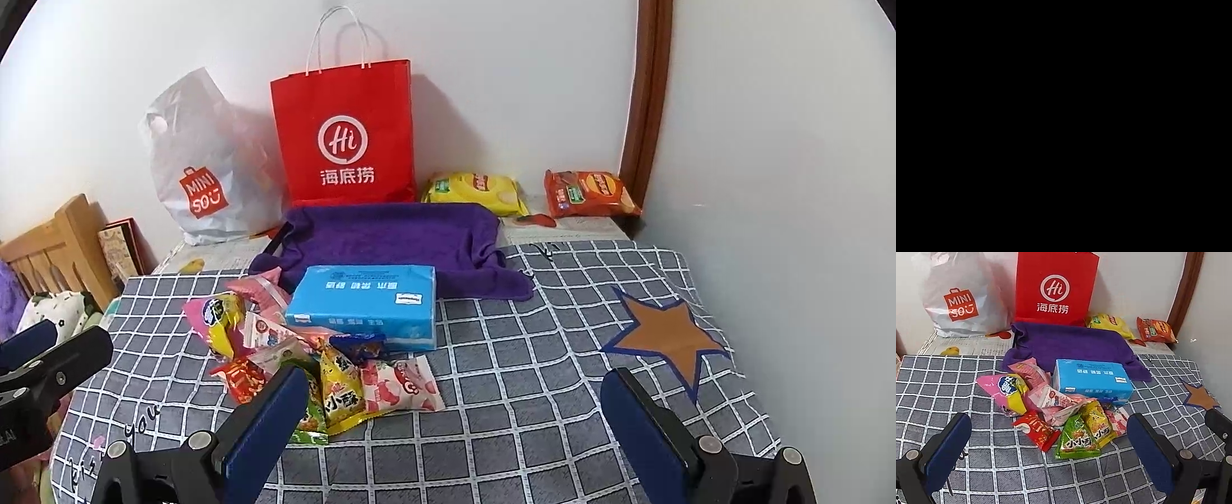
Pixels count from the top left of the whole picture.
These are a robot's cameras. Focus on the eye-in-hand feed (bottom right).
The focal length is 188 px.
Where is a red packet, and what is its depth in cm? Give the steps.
Location: (1037, 430)
Edge pixels: (1021, 415), (1053, 443)
Span in the image = √((1053 - 1021)² + (443 - 415)²) = 43 px
True span ≈ 7.1 cm
Depth = focal length × true span / span in the image = 188 × 7.1 / 43 = 31.0 cm
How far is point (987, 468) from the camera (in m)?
0.249
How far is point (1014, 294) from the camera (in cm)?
61.7
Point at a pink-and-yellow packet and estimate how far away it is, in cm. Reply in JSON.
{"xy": [1007, 390], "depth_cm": 31.5}
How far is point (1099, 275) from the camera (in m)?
0.611
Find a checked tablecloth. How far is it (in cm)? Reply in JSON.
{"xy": [1022, 484], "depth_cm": 23.7}
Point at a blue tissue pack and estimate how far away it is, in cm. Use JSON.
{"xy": [1092, 382], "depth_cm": 35.8}
